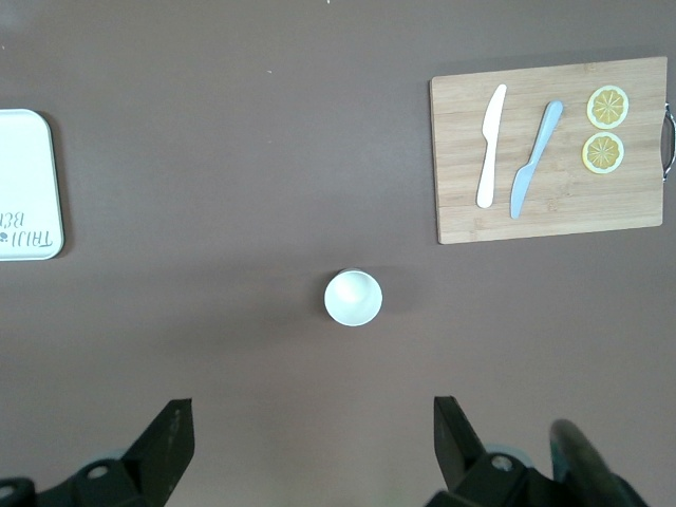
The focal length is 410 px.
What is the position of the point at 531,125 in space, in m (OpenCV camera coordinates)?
(0.273, -0.185, 0.578)

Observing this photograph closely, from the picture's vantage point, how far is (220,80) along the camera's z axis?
23.08 inches

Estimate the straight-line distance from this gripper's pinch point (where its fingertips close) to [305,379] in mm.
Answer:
507

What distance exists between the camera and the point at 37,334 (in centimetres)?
64.2

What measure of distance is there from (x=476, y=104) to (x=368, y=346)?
394 millimetres

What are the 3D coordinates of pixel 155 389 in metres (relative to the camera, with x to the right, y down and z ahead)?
(-0.297, 0.216, 0.654)

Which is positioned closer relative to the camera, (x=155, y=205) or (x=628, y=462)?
(x=155, y=205)

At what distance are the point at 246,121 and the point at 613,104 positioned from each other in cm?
52.4

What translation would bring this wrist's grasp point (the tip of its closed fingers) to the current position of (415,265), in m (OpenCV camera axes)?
(0.125, -0.044, 0.460)

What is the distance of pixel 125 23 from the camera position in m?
0.58

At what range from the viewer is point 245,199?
0.61m

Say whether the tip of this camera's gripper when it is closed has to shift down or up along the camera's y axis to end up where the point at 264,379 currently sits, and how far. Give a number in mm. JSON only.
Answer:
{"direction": "down", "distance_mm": 139}

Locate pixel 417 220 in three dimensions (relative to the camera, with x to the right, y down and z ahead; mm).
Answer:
(116, -52, 613)

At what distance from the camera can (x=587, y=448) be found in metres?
0.11

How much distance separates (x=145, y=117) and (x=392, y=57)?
1.212 feet

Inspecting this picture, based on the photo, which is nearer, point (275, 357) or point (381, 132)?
point (381, 132)

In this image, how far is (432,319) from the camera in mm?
635

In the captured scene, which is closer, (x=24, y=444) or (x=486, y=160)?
(x=486, y=160)

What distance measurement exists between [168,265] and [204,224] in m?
0.09

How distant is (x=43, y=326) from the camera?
64.0 cm

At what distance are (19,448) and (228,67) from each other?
700 mm

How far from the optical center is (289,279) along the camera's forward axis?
628 mm

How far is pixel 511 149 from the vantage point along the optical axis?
1.912 feet

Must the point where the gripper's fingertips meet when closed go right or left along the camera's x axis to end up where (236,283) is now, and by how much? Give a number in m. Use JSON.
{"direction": "left", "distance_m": 0.149}
